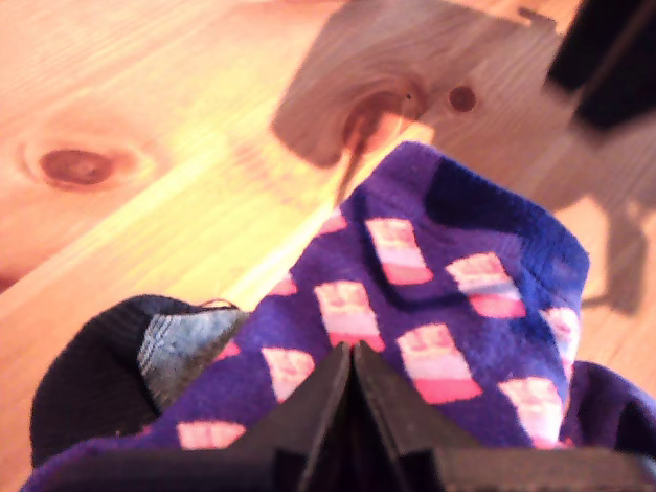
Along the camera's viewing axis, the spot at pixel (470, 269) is 13.6 cm out.
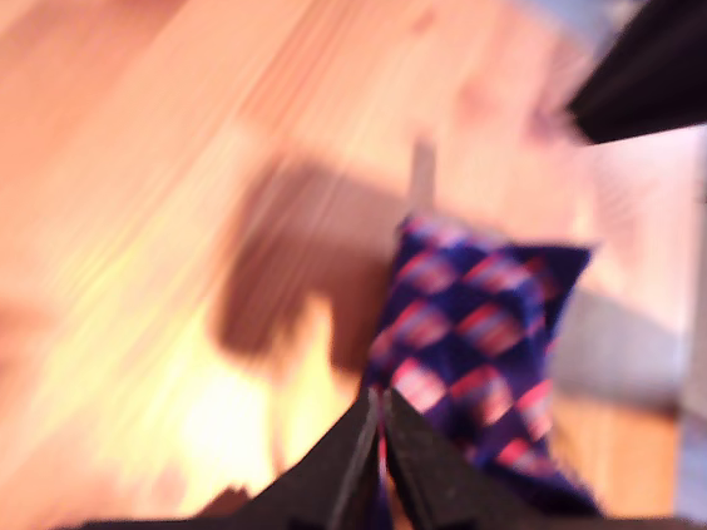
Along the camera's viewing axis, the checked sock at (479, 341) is 21.6 cm out.
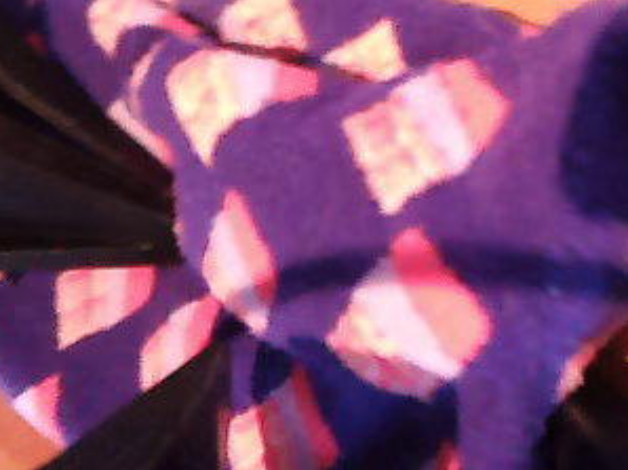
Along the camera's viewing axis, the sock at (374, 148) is 11.9 cm out.
